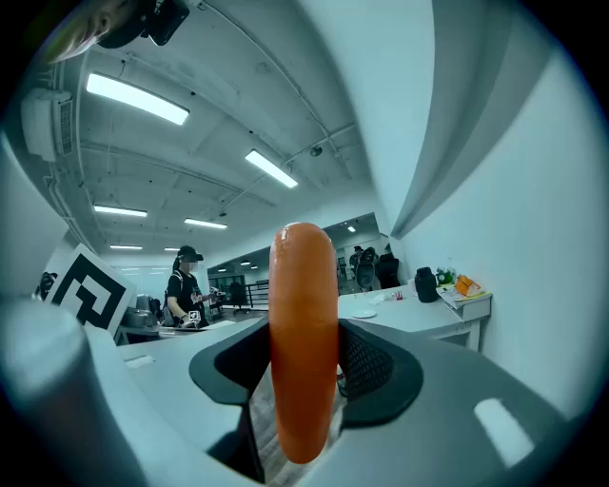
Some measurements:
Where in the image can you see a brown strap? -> No brown strap visible.
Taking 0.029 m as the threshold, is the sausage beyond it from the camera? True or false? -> True.
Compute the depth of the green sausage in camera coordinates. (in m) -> Green sausage not visible.
